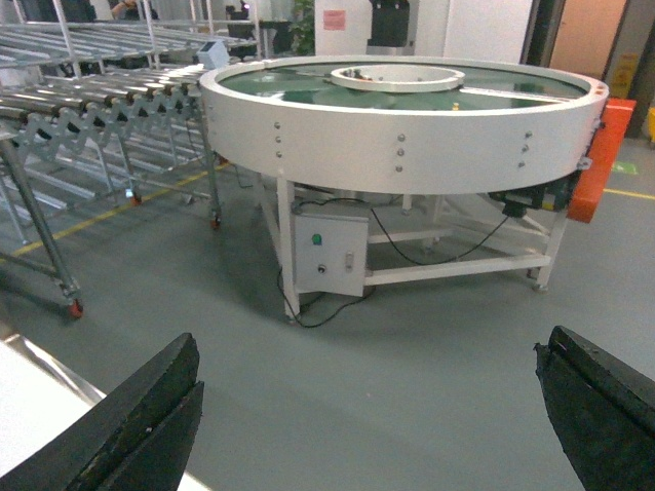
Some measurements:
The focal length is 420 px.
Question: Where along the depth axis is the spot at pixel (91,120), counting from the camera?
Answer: Its depth is about 1721 millimeters.

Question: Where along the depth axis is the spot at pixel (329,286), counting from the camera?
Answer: Its depth is about 1582 millimeters.

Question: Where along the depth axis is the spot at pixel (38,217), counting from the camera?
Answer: Its depth is about 1556 millimeters.

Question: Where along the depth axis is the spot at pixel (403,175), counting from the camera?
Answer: Its depth is about 1237 millimeters.

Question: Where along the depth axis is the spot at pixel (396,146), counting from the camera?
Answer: Its depth is about 1199 millimeters.

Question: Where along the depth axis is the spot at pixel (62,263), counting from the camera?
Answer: Its depth is about 1671 millimeters.

